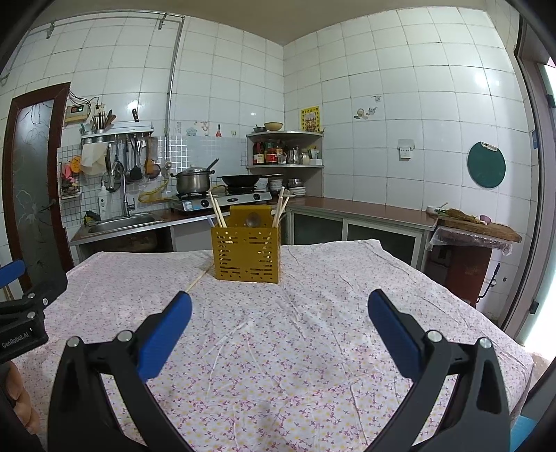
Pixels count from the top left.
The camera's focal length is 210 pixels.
**Question:** Check whether the distance from the camera to the spot at [154, 84] exceeds 0.9m.
**Answer:** Yes

**Question:** Depth of the spot at [264, 195] from the viewer, in m? Roughly is fine.
**Answer:** Approximately 1.6m

**Question:** How far from the camera would you say the spot at [174, 186] is, in m? Roughly is fine.
**Answer:** Approximately 1.6m

**Question:** Estimate the camera's range to the spot at [206, 201]. Answer in m. Roughly is fine.
**Answer:** Approximately 1.3m

**Question:** How far away from the viewer does the spot at [311, 120] sit, in m? Roughly is fine.
**Answer:** Approximately 2.0m

**Question:** I need to know which is nearer the camera, the spot at [299, 349] or the spot at [371, 163].
**Answer:** The spot at [299, 349]

**Question:** How much distance lies between the spot at [174, 186] and the spot at [264, 195], point to point, in m? Roughly is fine.
**Answer:** Approximately 0.8m

